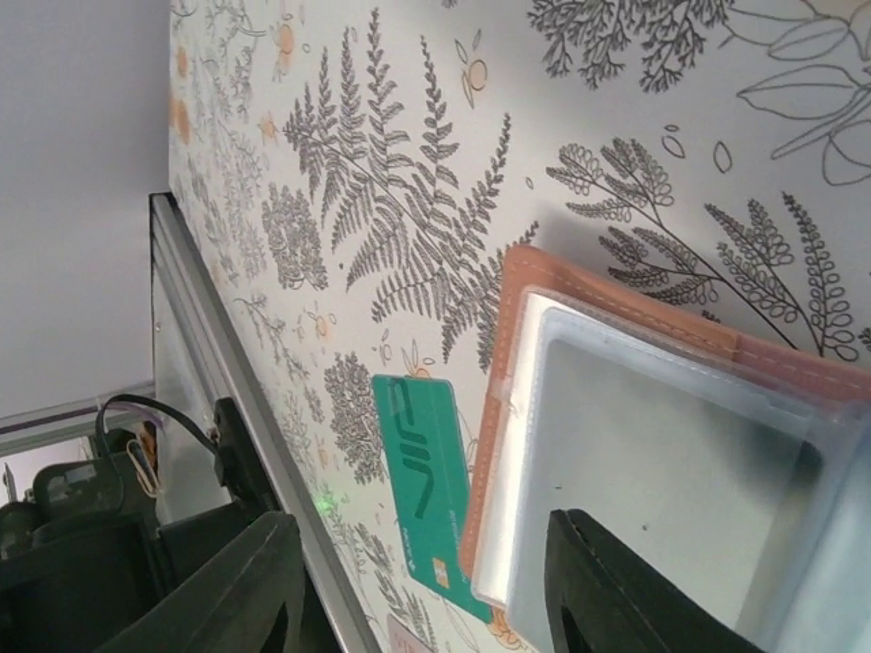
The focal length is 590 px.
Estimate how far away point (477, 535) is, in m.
0.162
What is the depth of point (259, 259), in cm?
32.0
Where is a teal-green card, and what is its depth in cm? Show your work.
Position in the image: (415, 400)
Opposite edges: (410, 377), (453, 603)
Size in the image = √((453 − 410)² + (603 − 377)²) = 230 px
Real size ≈ 8.6 cm
Distance from the camera = focal length × real size ÷ size in the image = 590 × 8.6 ÷ 230 = 22.1 cm
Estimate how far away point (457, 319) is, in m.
0.181
